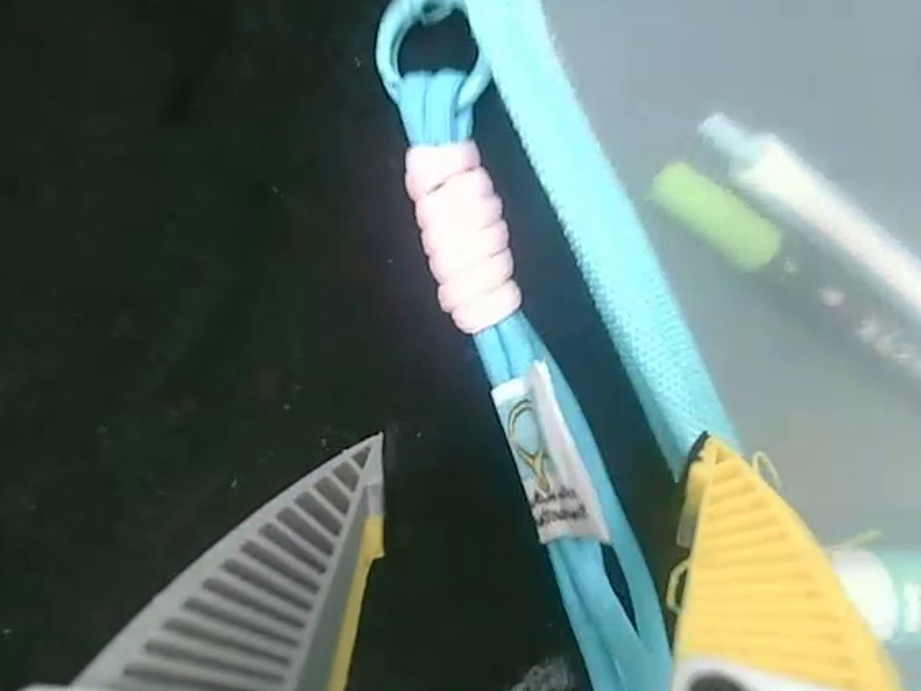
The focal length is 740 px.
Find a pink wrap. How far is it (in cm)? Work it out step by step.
Location: (460, 235)
Opposite edges: (441, 147), (490, 326)
Apparent span = sqrt((490 - 441)^2 + (326 - 147)^2) = 186 px
True span ≈ 3.3 cm
Depth = focal length * true span / apparent span = 740 * 3.3 / 186 = 13.1 cm
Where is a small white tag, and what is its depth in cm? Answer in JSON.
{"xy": [552, 457], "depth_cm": 13.3}
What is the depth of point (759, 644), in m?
0.084
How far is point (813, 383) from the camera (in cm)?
16.1
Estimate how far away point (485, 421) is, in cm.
14.7
